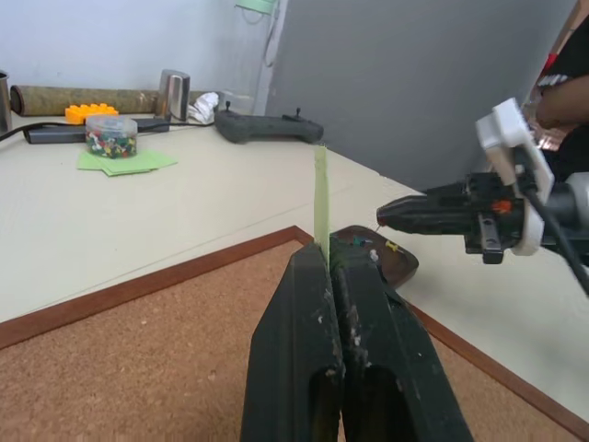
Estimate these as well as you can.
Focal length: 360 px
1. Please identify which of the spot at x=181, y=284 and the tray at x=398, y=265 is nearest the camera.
the spot at x=181, y=284
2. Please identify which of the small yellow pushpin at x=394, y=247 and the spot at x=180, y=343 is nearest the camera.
the spot at x=180, y=343
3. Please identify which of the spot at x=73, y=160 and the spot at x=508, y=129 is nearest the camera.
the spot at x=508, y=129
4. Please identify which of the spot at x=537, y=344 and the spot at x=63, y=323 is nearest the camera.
the spot at x=63, y=323
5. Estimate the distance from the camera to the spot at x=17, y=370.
approx. 185 mm
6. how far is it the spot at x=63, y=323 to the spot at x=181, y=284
approx. 79 mm
